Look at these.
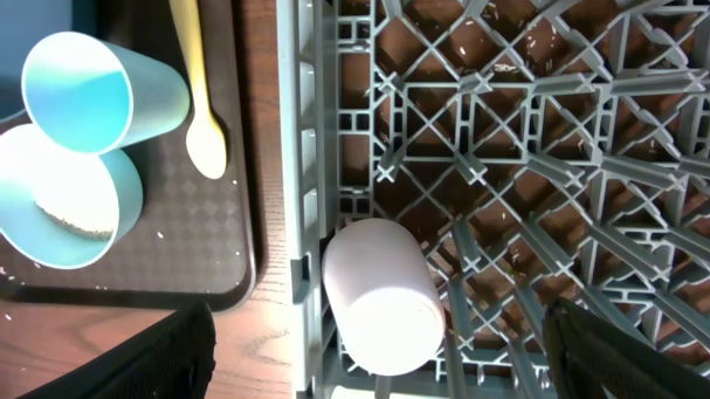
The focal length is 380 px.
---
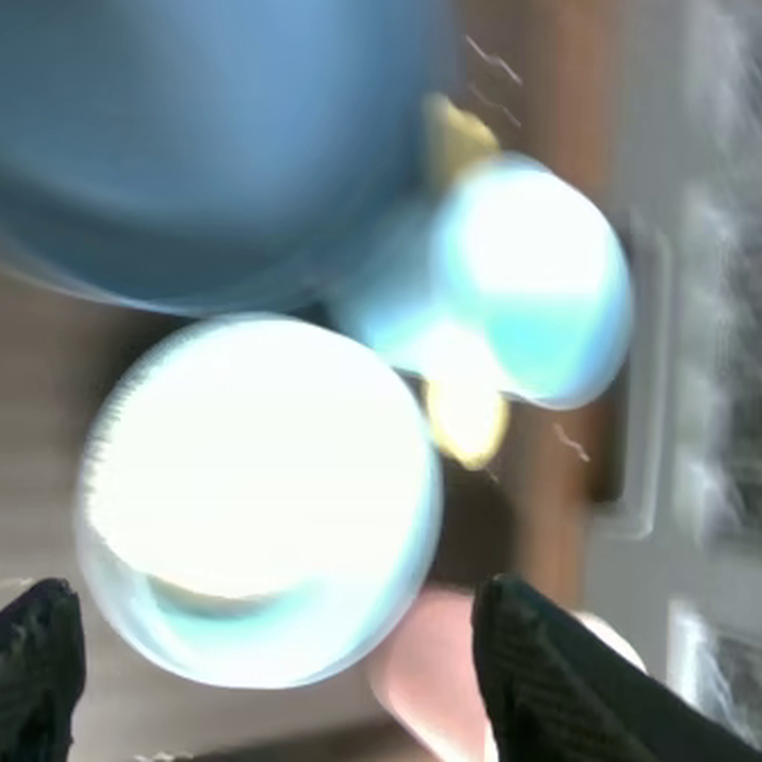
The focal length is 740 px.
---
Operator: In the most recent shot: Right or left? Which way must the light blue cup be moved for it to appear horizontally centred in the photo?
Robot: left
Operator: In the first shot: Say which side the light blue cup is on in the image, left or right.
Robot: left
